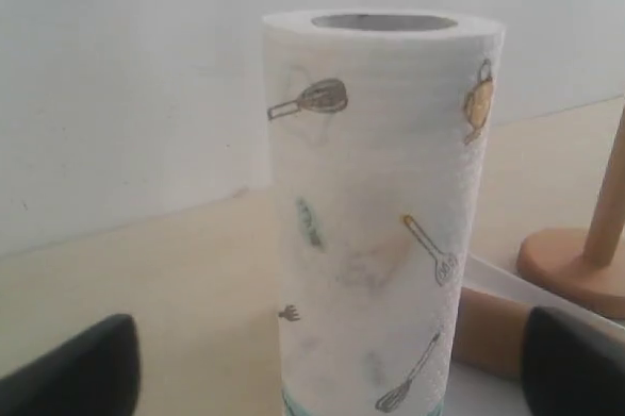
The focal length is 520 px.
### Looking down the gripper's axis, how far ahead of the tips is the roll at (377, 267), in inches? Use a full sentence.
Moving straight along its axis, the tool tip reaches the level of the roll at (377, 267) after 2.7 inches.

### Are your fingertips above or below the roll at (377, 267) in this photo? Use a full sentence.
In the photo, the fingertips are below the roll at (377, 267).

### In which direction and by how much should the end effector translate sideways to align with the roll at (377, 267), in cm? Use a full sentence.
Compared with the fingertips, the roll at (377, 267) sits off to the side by 1.4 centimeters to the right.

